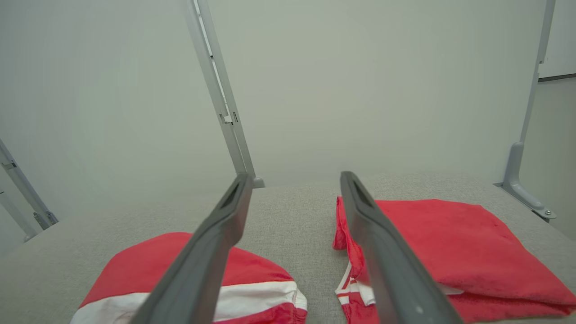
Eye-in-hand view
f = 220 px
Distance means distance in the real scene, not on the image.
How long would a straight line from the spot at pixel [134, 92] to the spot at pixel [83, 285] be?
668 mm.

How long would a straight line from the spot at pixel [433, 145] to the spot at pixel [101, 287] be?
896 mm.

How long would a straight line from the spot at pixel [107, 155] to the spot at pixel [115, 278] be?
880 mm.

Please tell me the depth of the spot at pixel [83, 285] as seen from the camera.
330 mm.

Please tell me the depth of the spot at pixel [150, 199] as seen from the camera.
950 mm.

